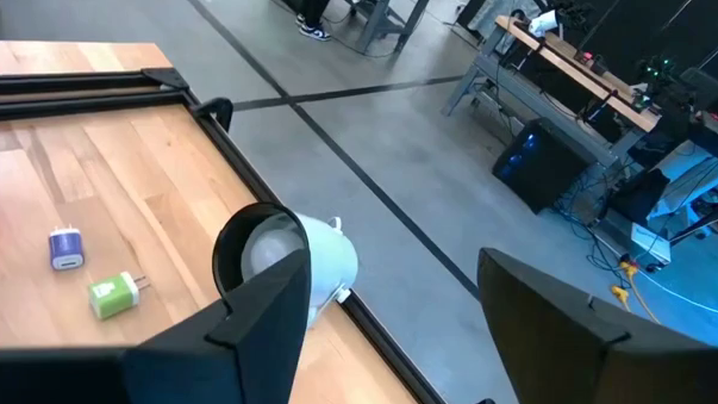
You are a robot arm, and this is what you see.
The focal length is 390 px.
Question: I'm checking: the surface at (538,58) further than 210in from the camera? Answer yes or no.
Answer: No

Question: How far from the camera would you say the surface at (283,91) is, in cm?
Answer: Looks like 248.6cm.

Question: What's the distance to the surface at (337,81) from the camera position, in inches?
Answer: The surface at (337,81) sits about 112.7in away.

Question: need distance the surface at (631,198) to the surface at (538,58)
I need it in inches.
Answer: They're about 51.1in apart.

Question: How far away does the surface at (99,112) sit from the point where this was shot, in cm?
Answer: I'd estimate 60.2cm.

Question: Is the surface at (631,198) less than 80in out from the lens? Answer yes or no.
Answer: No

